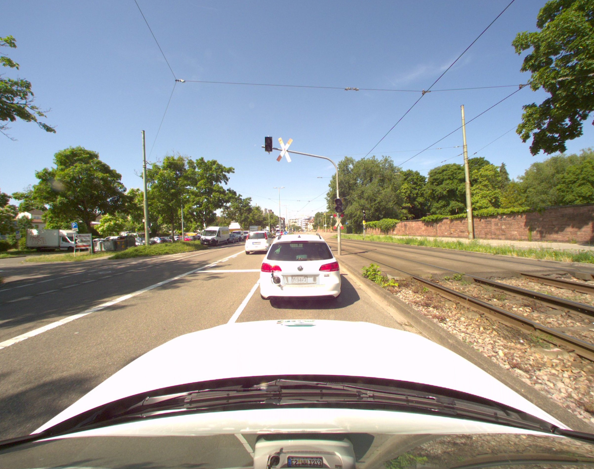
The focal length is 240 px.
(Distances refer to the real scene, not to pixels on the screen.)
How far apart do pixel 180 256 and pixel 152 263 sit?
156 inches

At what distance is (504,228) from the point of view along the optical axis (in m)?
17.1

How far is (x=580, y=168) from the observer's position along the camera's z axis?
50739 mm

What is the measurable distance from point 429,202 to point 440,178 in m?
7.81

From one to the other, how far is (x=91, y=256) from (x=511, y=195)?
84.7 meters

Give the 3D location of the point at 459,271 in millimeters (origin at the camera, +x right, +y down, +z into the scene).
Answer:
(4597, 1032, 6933)

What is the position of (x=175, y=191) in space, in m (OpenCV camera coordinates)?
(-11.51, -4.06, 22.43)

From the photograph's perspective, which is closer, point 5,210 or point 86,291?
point 86,291

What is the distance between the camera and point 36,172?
19249mm

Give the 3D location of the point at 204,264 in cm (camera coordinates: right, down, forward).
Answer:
(-434, 138, 1123)

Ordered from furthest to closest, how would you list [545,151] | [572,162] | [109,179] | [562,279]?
[572,162] → [109,179] → [545,151] → [562,279]

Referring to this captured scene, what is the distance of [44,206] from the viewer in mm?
18234

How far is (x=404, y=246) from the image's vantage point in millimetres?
16734

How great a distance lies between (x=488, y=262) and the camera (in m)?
8.75

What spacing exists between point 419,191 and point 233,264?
7816 centimetres

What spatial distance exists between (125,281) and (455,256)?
42.1 feet

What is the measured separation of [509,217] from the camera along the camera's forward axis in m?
16.6

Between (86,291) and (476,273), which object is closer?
(86,291)

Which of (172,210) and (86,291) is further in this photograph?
(172,210)

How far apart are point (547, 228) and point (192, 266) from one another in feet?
64.5

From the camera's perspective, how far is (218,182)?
3426 cm

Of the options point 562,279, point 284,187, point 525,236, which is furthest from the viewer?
point 284,187

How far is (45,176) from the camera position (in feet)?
62.5
